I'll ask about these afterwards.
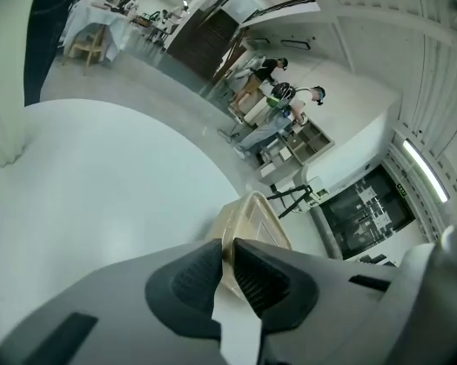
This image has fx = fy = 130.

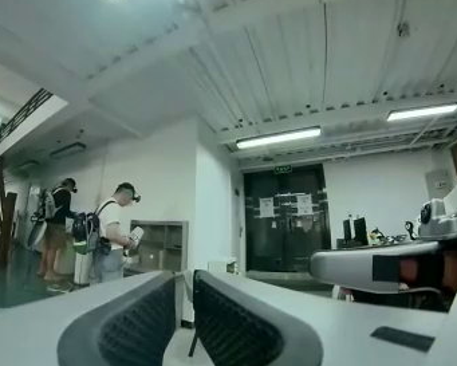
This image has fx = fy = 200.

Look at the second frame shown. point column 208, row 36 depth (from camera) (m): 1.53
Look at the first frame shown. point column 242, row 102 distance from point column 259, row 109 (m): 0.69
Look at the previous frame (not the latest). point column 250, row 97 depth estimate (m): 2.97
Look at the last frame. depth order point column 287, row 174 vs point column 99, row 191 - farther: point column 287, row 174
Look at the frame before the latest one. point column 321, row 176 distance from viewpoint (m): 2.30
